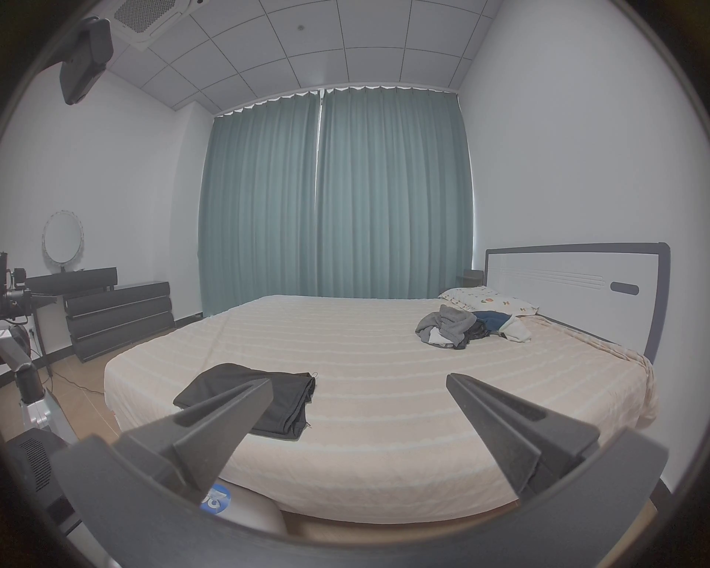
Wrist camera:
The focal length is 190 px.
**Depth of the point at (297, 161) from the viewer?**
187 cm

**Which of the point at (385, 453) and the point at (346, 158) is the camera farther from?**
The point at (346, 158)

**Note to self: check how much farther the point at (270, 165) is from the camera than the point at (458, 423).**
159 cm

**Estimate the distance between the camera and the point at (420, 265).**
192 cm

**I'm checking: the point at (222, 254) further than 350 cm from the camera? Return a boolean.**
False

